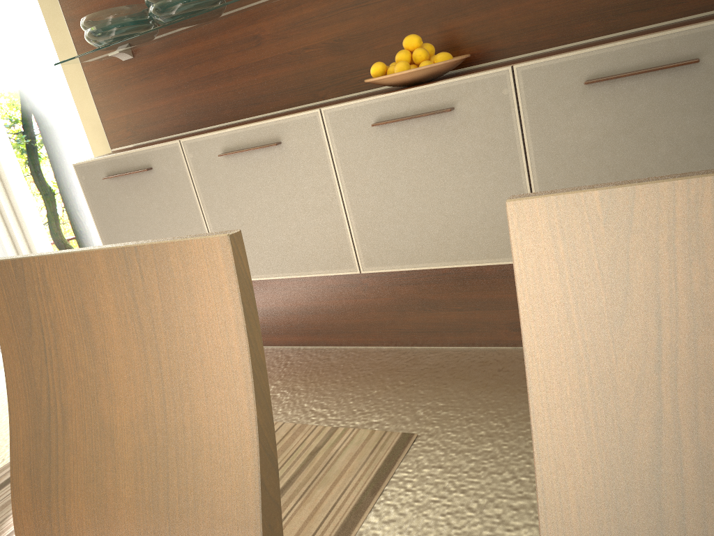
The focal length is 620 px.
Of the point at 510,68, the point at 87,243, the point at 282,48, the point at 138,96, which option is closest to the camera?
the point at 510,68

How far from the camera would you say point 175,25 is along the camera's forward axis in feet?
7.37

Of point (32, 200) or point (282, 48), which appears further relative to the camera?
point (32, 200)

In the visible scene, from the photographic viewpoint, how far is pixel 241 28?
2.38 meters

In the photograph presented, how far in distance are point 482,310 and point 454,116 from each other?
33.9 inches

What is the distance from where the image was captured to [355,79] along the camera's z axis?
2.25 metres

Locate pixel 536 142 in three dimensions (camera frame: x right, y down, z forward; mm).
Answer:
(496, -348, 1709)

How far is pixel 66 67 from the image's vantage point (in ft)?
9.55

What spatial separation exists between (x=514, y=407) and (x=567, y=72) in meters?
1.03

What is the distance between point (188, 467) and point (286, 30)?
2.04m

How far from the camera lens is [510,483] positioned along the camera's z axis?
166 centimetres

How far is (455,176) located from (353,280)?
0.86 metres

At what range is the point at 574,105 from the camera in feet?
5.35

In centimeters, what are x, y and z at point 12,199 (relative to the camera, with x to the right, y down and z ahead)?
(-202, -40, 363)

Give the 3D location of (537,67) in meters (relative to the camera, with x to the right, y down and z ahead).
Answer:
(0.48, -0.53, 1.64)

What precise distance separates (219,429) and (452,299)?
76.1 inches

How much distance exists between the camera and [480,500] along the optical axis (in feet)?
5.32

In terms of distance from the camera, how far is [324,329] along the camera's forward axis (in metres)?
2.75

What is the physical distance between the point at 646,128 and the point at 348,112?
85 centimetres

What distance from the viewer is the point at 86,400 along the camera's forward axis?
24.6 inches

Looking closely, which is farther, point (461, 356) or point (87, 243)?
point (87, 243)

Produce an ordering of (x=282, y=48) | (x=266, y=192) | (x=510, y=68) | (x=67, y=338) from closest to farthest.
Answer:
1. (x=67, y=338)
2. (x=510, y=68)
3. (x=266, y=192)
4. (x=282, y=48)
